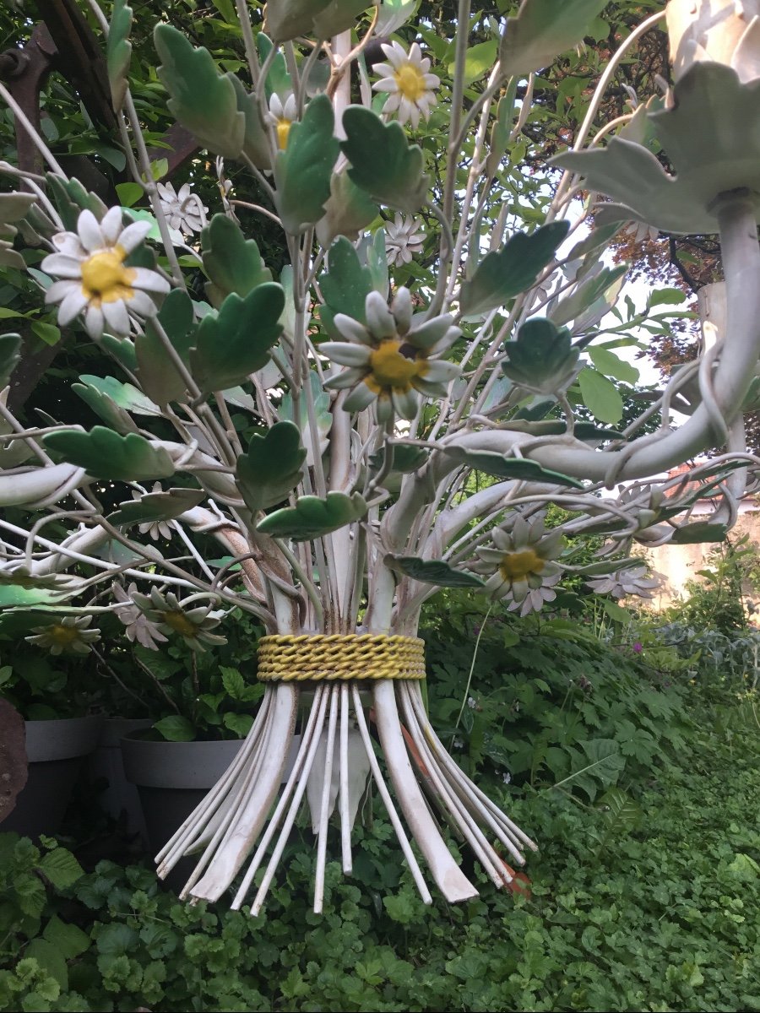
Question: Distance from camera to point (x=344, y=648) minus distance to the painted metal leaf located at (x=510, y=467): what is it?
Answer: approx. 12.3 cm

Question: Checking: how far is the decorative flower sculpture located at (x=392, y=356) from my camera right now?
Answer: approx. 43.9 cm

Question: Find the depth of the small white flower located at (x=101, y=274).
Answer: approx. 43.6 cm

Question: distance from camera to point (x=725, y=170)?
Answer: approx. 42.5 cm

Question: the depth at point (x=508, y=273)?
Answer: approx. 48.4 cm

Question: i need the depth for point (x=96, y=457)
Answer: approx. 44.5 cm

